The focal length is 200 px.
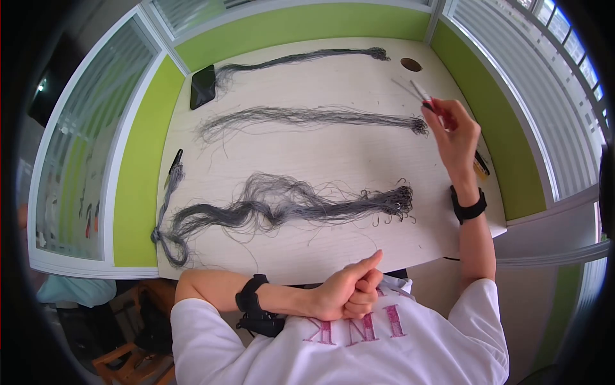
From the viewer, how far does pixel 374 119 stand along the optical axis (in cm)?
36.3

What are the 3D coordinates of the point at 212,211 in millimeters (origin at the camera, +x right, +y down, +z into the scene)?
(-197, 42, 335)

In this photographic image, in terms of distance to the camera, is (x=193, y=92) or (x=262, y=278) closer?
(x=262, y=278)

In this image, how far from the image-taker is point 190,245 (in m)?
0.32

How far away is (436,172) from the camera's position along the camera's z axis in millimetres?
324

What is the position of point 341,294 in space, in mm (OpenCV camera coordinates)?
(30, 125, 209)

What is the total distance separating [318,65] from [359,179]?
0.997ft

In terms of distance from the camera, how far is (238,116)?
38.8cm

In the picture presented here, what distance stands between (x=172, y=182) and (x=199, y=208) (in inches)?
4.03

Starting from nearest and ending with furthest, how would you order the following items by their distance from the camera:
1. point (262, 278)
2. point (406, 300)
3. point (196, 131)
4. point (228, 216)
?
point (406, 300), point (262, 278), point (228, 216), point (196, 131)

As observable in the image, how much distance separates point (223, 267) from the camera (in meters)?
0.31

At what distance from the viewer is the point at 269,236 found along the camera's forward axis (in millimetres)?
319

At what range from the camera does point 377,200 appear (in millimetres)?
310

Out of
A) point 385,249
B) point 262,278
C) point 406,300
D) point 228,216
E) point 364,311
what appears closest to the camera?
point 364,311

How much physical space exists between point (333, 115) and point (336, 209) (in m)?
0.18

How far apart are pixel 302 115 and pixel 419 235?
0.32 metres

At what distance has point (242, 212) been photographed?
32.6cm

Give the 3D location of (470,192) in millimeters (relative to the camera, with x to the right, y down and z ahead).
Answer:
(219, 5, 218)

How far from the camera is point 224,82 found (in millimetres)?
424

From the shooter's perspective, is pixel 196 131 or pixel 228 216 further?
pixel 196 131

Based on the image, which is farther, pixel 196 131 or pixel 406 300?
pixel 196 131

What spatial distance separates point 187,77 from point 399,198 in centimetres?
67.3

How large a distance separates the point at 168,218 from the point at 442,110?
1.814 feet
